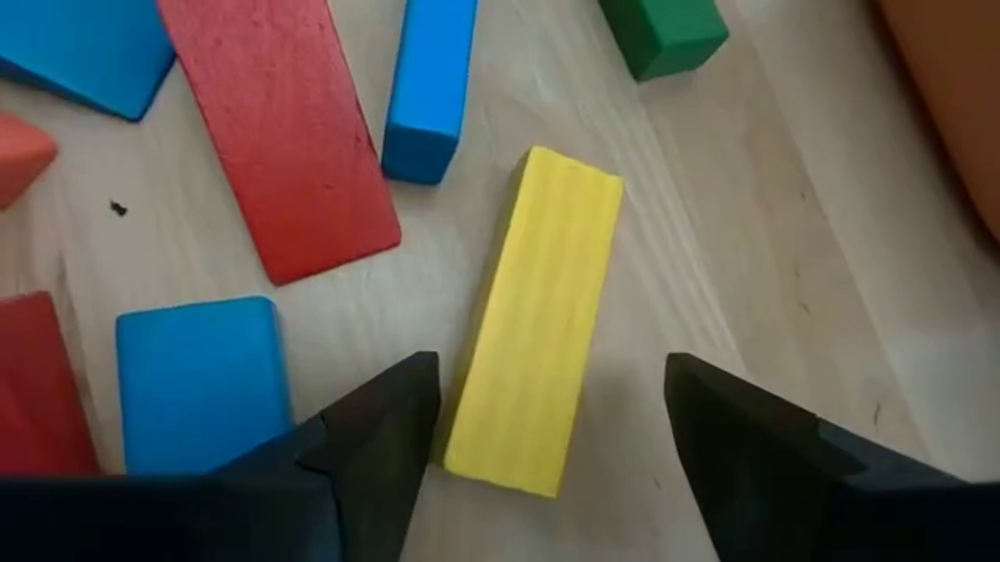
What lateral and vertical jog brings the TCP onto the line toward the yellow bar block at (538, 313)? Answer in a sentence.
That's 0.004 m left and 0.016 m up.

